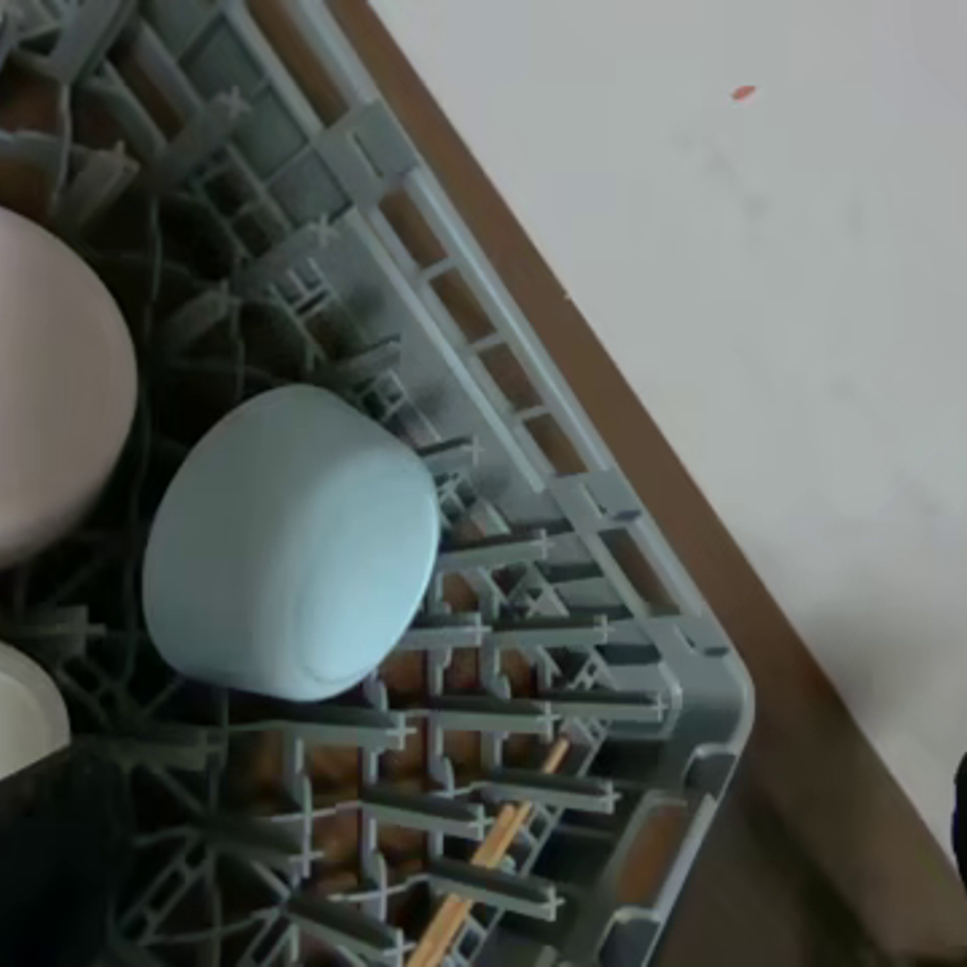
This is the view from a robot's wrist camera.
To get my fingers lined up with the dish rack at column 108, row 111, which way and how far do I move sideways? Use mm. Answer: Left: 181 millimetres
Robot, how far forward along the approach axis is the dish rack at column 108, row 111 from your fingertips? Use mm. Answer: Around 328 millimetres
